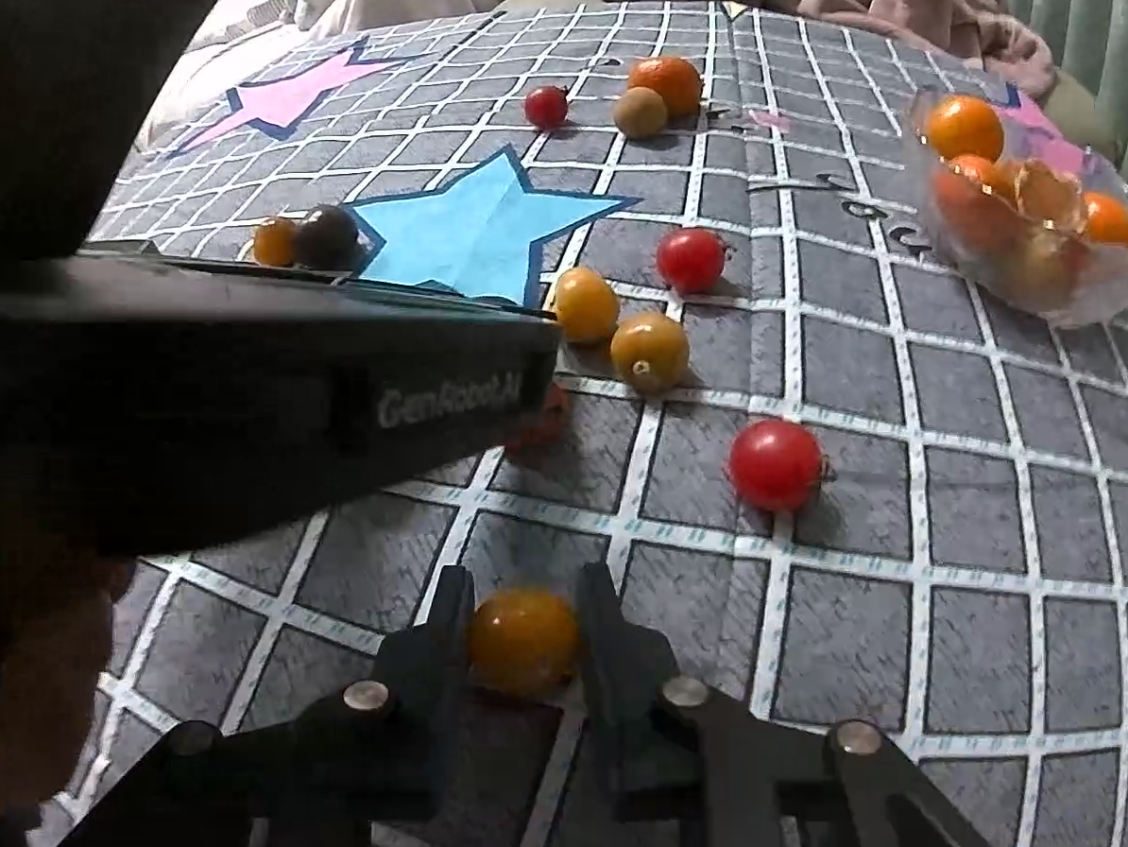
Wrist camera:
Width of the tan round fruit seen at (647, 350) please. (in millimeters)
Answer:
Probably around 22 mm.
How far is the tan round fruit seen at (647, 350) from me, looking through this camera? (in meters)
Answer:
Looks like 0.149 m.
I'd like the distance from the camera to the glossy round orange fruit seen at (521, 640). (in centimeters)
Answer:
It's about 10.6 cm away.
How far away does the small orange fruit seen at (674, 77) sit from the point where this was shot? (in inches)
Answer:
Depth: 9.5 in.
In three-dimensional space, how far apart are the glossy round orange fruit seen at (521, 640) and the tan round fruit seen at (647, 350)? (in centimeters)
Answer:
Approximately 8.2 cm.
